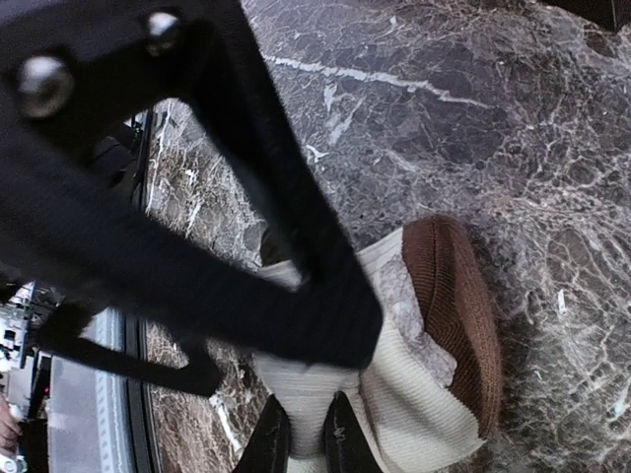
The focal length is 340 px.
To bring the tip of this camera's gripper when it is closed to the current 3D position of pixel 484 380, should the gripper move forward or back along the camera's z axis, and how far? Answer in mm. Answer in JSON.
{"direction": "back", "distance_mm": 29}

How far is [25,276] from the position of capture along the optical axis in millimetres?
26

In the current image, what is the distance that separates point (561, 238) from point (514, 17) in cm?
9.6

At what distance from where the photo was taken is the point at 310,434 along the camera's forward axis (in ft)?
0.234

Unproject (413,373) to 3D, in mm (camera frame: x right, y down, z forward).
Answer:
(26, 34, 76)

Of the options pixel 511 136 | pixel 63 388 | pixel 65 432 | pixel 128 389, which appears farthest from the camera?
pixel 63 388

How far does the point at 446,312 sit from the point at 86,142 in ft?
0.278

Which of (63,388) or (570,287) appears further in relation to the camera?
(63,388)

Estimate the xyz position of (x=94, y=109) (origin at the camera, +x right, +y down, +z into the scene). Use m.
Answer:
(-0.032, -0.019, 0.041)

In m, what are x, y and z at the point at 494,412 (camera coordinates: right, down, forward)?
(0.043, 0.040, 0.062)

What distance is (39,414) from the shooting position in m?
0.575

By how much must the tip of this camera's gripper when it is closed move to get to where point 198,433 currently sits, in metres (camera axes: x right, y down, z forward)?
(-0.055, 0.048, 0.053)

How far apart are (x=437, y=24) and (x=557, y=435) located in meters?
0.164

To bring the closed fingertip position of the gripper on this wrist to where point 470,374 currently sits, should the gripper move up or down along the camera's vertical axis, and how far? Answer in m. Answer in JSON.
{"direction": "up", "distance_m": 0.020}

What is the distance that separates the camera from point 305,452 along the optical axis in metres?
0.067

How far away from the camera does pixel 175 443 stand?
157mm

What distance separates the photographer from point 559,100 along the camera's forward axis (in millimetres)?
81

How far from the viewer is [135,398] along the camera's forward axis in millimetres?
206

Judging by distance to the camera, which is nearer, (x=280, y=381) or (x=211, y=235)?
(x=280, y=381)

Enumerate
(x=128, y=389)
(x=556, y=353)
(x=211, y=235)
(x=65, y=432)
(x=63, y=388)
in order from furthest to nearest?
(x=63, y=388) > (x=65, y=432) > (x=128, y=389) > (x=211, y=235) > (x=556, y=353)

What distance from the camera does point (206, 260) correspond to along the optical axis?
41 mm

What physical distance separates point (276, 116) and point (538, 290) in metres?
0.077

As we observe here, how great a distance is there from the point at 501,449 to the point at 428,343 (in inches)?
1.43

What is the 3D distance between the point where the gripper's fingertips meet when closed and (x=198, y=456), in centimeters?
9.4

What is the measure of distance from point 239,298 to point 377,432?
67 millimetres

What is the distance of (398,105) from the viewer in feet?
0.424

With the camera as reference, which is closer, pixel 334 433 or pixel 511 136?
pixel 334 433
